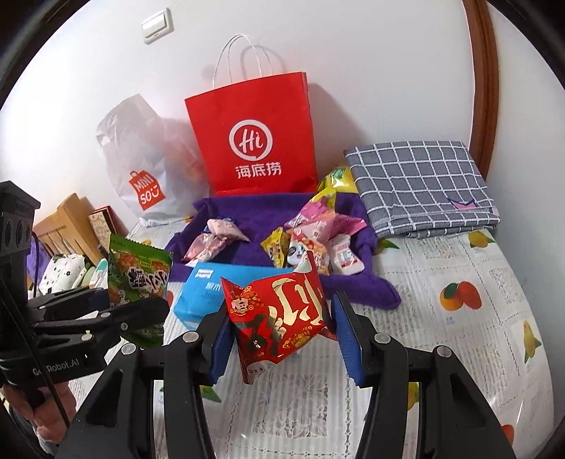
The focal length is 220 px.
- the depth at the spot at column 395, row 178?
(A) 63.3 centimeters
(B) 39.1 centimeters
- B
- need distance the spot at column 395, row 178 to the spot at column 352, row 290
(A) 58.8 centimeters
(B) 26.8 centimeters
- B
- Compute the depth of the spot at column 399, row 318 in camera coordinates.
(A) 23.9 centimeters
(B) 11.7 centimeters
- A
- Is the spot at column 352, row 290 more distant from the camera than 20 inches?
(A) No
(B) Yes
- A
